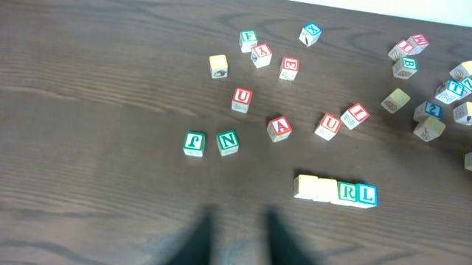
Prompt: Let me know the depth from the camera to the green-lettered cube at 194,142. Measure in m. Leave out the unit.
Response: 0.377

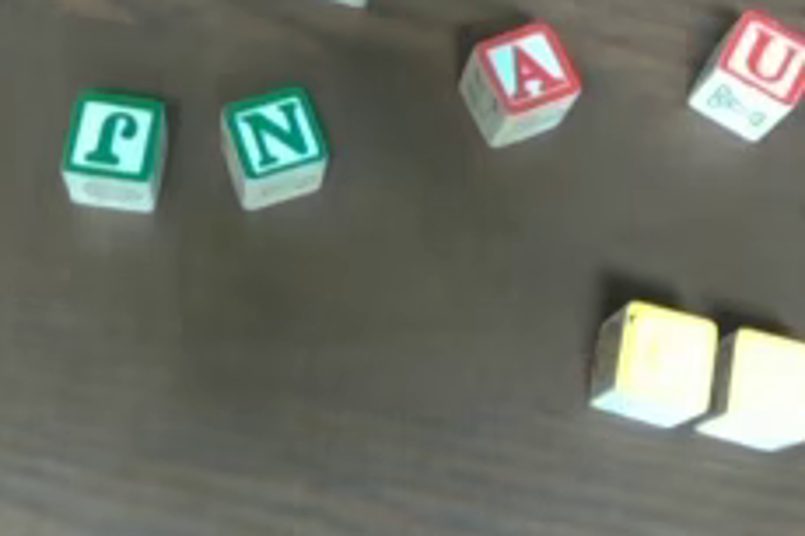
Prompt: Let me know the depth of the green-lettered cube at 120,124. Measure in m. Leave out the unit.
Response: 0.378

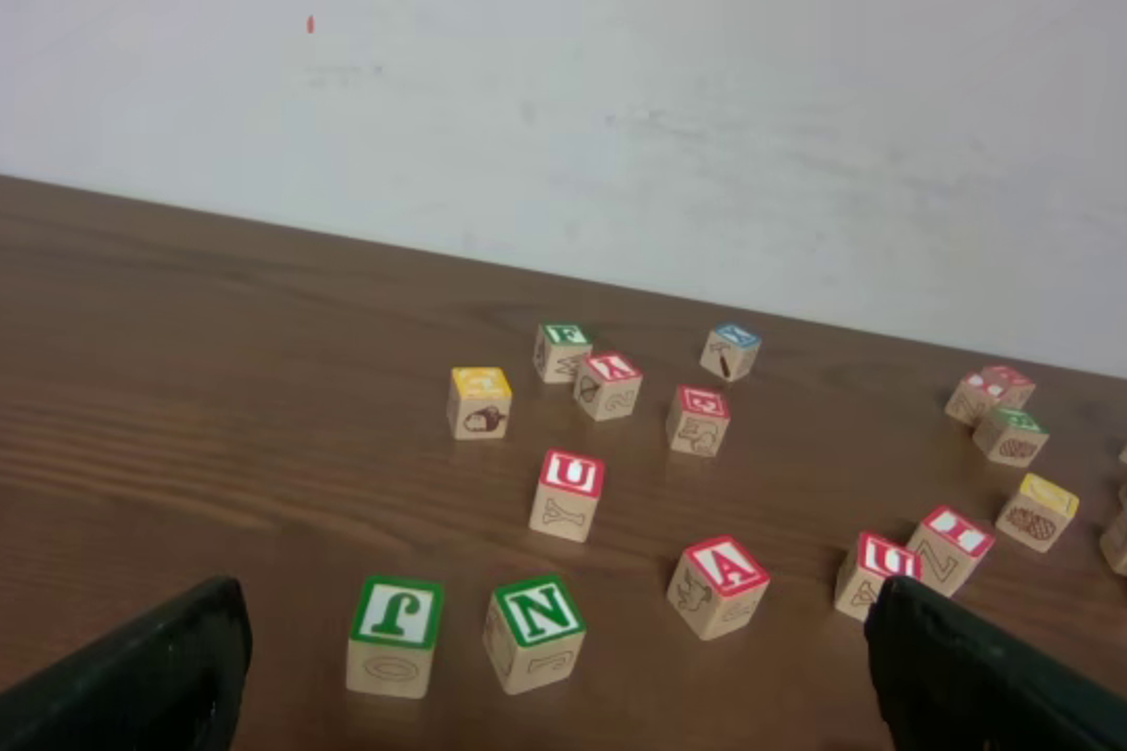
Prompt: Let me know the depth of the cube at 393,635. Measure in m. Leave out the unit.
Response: 0.240

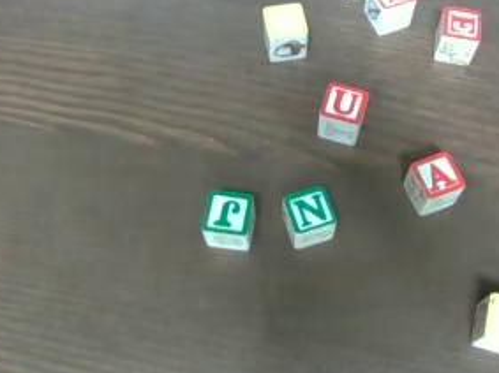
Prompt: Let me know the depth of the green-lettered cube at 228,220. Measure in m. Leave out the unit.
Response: 0.372

